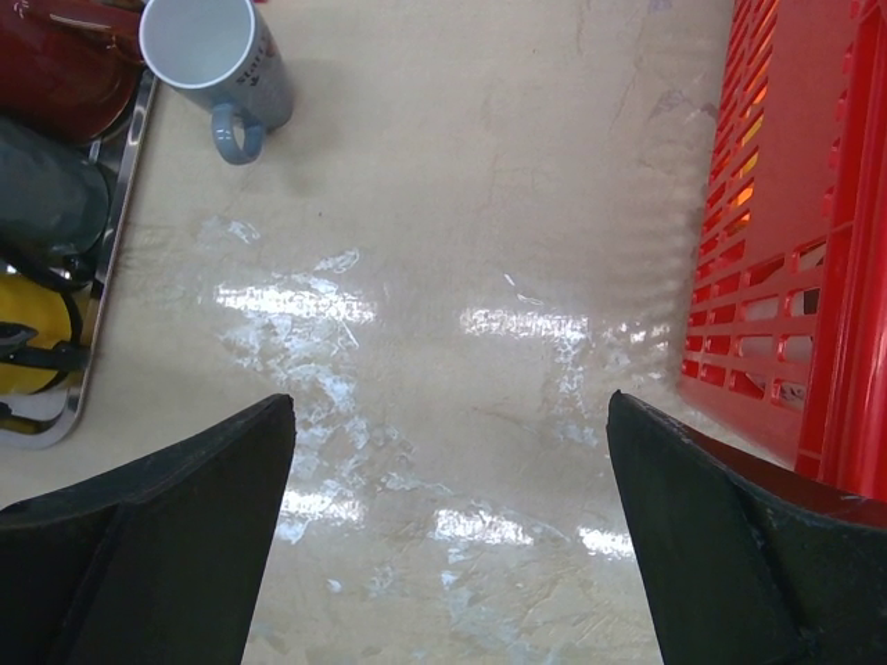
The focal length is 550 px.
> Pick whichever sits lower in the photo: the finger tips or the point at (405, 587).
the point at (405, 587)
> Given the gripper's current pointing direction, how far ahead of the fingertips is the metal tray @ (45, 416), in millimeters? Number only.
126
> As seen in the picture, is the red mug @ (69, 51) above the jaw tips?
yes
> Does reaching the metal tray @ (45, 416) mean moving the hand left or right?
left
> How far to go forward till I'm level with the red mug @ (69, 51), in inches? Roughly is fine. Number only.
11
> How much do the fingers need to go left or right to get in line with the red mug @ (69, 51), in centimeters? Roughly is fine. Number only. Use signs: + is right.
-25
